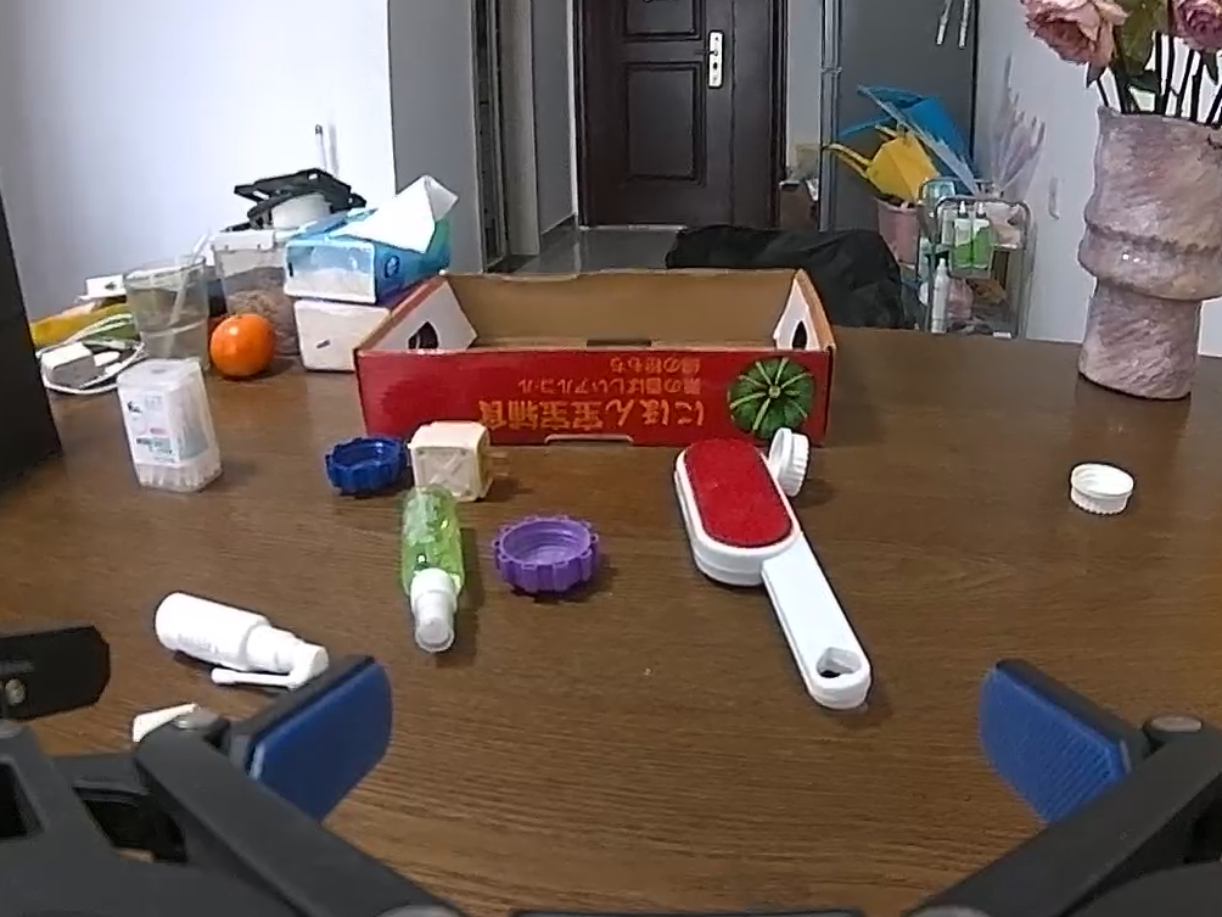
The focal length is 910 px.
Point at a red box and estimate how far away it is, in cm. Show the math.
Location: (600, 356)
Endpoints: (354, 358), (833, 358)
Apparent size = 833 - 354 = 479 px
Real size ≈ 32.2 cm
Depth = focal length × real size / apparent size = 910 × 32.2 / 479 = 61.2 cm
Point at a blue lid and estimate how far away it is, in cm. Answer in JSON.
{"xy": [364, 465], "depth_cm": 57.4}
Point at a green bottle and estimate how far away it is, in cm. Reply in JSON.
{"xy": [431, 531], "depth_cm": 45.0}
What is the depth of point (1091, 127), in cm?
165.6
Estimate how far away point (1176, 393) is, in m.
0.704
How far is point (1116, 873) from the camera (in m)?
0.063
